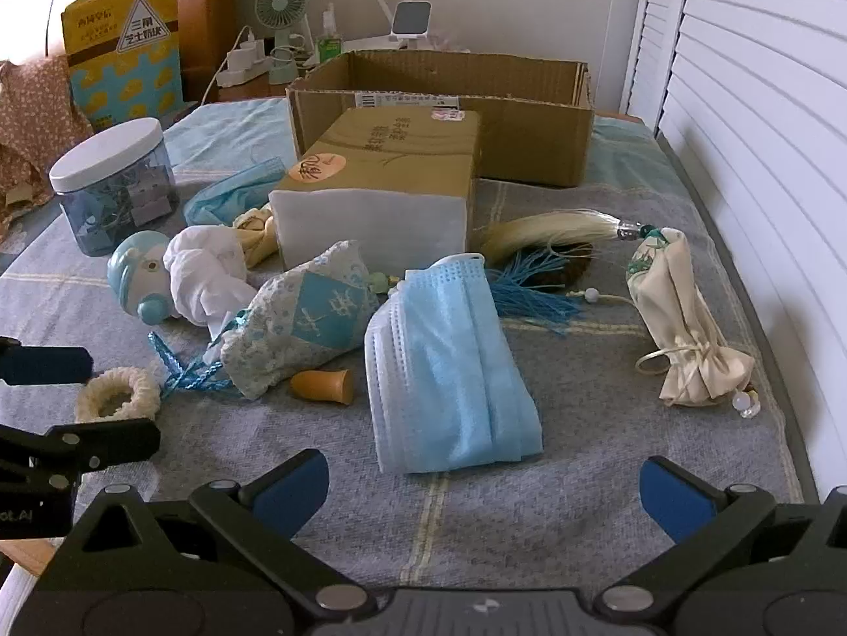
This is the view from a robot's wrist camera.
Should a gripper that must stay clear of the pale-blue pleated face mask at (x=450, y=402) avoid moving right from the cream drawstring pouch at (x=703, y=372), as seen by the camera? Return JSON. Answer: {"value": "no"}
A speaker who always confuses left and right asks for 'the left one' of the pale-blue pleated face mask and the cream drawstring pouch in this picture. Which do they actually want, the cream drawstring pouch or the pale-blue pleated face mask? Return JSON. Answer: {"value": "the cream drawstring pouch"}
